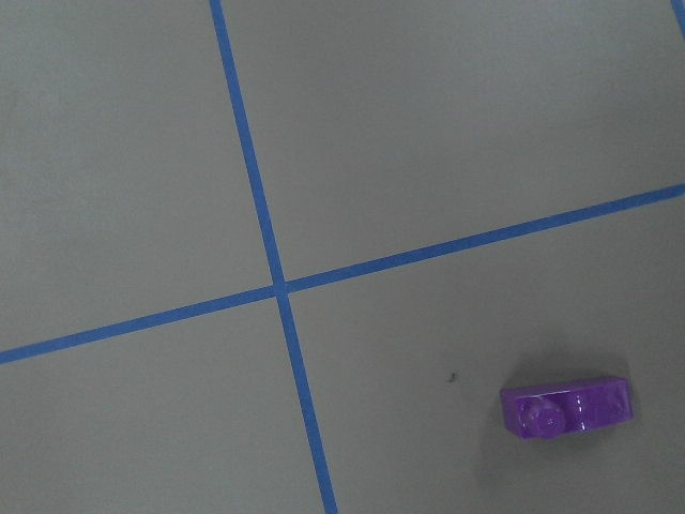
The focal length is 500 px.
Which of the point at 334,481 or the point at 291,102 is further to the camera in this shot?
the point at 291,102

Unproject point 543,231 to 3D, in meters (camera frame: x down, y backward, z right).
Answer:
(-0.024, -0.417, 0.168)

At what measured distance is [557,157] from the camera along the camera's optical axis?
16.71 inches

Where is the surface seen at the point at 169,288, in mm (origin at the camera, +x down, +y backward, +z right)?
(24, -417, -145)

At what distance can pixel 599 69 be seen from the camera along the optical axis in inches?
17.05

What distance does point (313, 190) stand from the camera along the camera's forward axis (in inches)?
16.73

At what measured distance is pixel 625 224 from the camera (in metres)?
0.417

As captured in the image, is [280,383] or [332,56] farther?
[332,56]

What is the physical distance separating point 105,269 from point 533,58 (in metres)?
0.411

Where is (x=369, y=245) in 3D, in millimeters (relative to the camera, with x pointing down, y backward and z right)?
(-12, -419, 23)

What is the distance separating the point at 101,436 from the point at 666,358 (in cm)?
46.4

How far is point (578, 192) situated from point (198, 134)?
329mm

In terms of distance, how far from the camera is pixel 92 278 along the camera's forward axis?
0.419 meters

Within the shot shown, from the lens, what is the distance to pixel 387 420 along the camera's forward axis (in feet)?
1.319

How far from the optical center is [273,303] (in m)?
0.414

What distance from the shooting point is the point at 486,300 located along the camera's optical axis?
41.2cm

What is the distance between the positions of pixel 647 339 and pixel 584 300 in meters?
0.059

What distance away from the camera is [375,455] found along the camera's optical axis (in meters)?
0.399

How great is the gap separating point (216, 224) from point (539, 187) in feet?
0.904

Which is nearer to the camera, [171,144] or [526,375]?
[526,375]

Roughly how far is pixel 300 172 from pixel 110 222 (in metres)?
0.167
